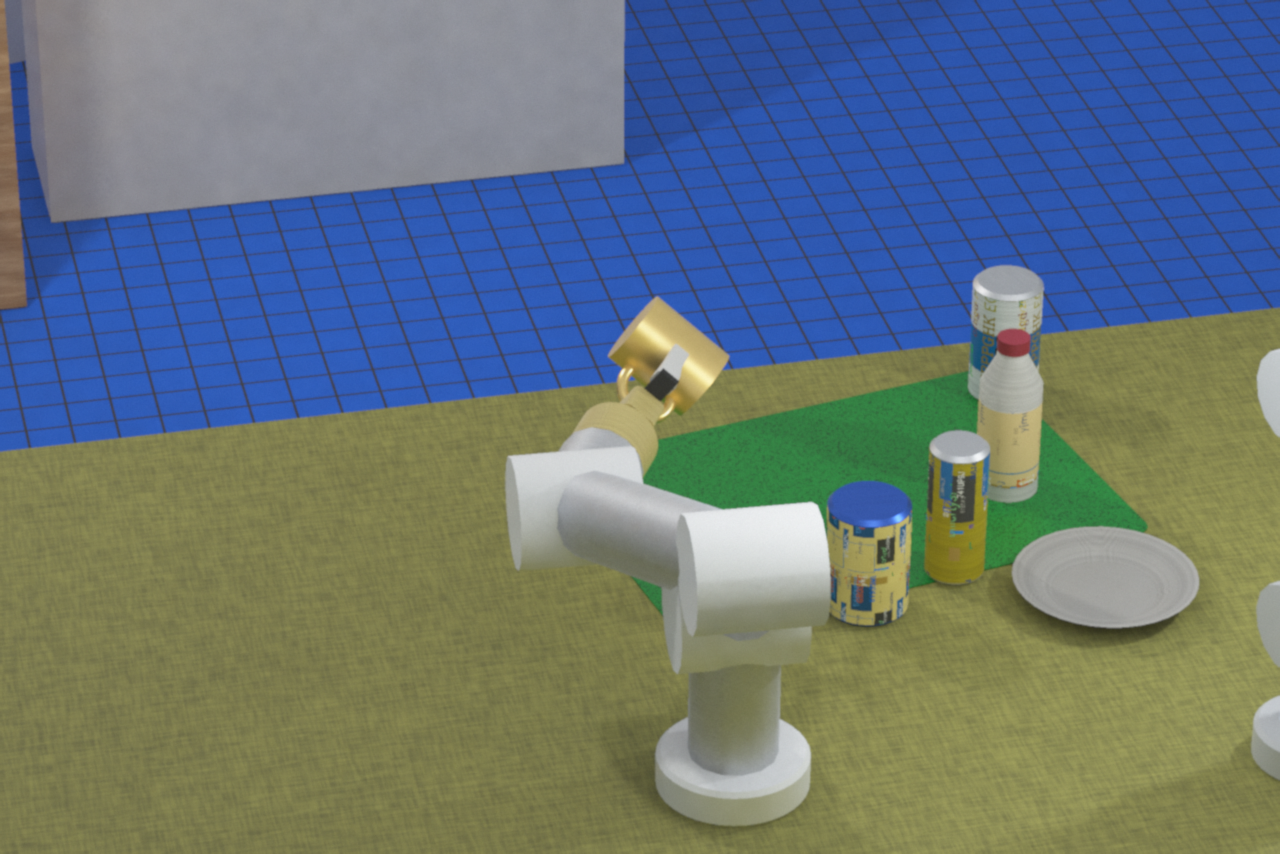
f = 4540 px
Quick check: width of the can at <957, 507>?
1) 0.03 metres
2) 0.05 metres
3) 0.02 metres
2
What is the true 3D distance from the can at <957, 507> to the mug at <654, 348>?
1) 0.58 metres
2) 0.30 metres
2
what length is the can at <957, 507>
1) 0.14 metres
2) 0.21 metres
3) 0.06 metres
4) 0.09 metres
1
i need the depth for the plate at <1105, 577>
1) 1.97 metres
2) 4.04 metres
2
